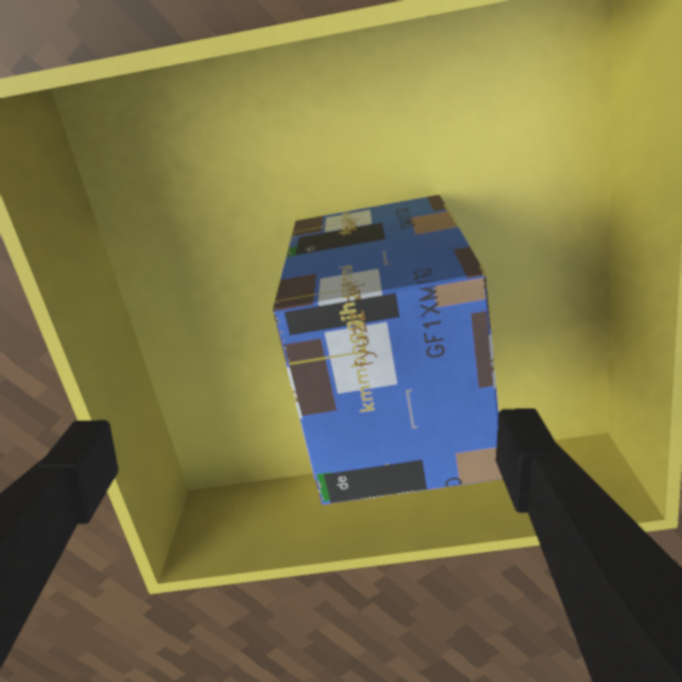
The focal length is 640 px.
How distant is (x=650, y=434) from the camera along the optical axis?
0.227 metres

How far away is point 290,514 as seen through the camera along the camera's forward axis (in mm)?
262

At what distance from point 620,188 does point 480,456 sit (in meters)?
0.110

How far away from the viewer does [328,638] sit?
0.334 meters

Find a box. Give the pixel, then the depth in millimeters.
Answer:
(389,351), 163 millimeters

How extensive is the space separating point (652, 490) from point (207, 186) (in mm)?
195

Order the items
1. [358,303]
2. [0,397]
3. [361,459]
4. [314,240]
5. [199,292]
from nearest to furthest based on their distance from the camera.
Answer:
[358,303], [361,459], [314,240], [199,292], [0,397]

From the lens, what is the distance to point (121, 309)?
0.245 metres

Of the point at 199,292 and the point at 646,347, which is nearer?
the point at 646,347

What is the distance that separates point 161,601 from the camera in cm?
32.3

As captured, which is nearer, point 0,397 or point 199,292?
point 199,292

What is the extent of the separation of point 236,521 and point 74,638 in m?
0.144

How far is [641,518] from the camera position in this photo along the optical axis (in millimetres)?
228

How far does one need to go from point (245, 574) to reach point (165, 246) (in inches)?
4.93

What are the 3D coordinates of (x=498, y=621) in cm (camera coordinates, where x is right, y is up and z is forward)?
(8.1, -14.4, 32.8)

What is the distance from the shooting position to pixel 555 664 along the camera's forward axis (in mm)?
342

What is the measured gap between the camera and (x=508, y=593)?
12.59 inches

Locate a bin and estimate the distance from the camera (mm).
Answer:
[331, 124], 220 mm

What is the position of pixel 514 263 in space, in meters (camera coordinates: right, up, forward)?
(0.065, 0.029, 0.242)
